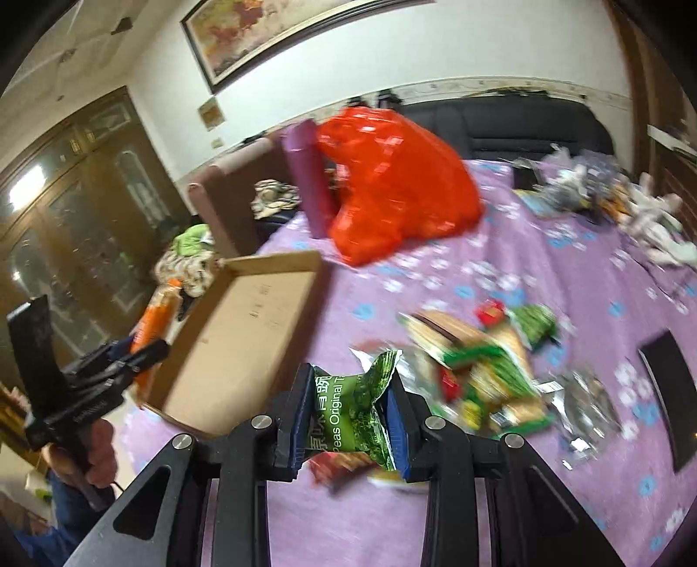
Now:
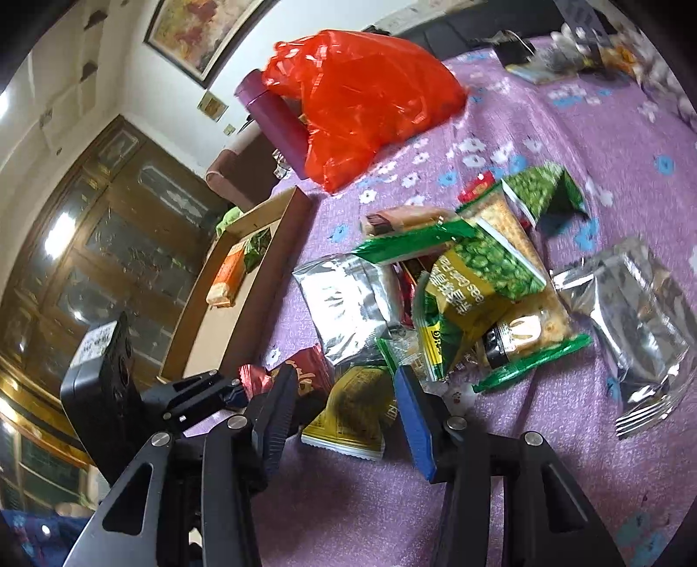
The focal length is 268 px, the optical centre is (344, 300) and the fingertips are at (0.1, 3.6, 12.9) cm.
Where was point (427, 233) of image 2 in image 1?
[475, 348]
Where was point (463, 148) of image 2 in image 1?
[479, 269]
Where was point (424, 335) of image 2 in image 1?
[467, 411]
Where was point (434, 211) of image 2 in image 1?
[463, 324]
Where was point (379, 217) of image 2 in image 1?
[432, 324]
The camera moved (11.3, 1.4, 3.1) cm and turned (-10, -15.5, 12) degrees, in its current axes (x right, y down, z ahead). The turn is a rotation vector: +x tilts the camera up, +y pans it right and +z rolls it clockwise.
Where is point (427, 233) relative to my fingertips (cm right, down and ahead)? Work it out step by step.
Same point in image 1: (475, 348)
Lens distortion: too large to triangulate
Depth ≈ 12.3 cm
Right of the camera ≈ 4.0 cm
Down from the camera ≈ -3.2 cm
From the fingertips = (right, down, depth) − fingertips = (4.0, -3.2, 12.3) − (0.1, 3.6, 12.9) = (3.9, -6.8, -0.6) cm
Would the fingertips close on that exact spot? no
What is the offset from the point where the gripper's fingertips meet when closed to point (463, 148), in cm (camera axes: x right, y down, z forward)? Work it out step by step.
Same point in image 1: (479, 269)
Lens distortion: noticeable, but triangulation still works here
Corrected for the turn = (479, 269) rotated by (10, 15.5, -12) degrees = (579, 164)
Disparity in x = 579 − 463 = 116 px
Pixels from centre = 579 − 344 = 235 px
Depth = (focal length × move right − pixels from centre × move ahead) / disparity = (268 × 11.3 − 235 × 3.1) / 116 = (3028.4 − 728.5) / 116 = 2299.9 / 116 = 19.8 cm
Right of the camera ≈ 10.9 cm
Down from the camera ≈ -13.9 cm
From the fingertips = (right, down, depth) − fingertips = (10.9, -13.9, 19.8) − (0.1, 3.6, 12.9) = (10.8, -17.5, 6.9) cm
Would the fingertips close on that exact spot? no
